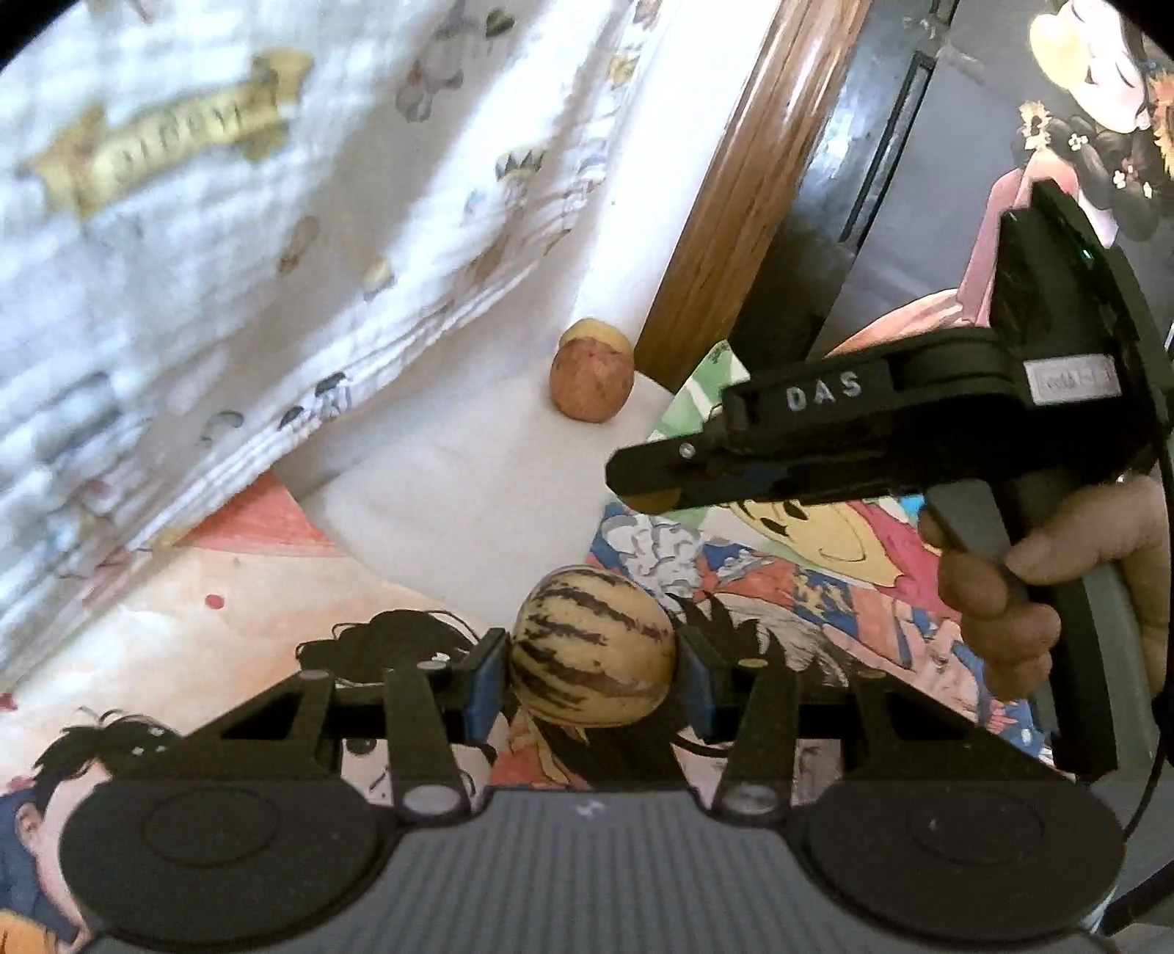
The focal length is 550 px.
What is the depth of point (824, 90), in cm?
33.4
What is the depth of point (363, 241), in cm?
16.4
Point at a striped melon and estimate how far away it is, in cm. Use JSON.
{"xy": [593, 650], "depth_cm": 12.2}
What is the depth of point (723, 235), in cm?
42.1
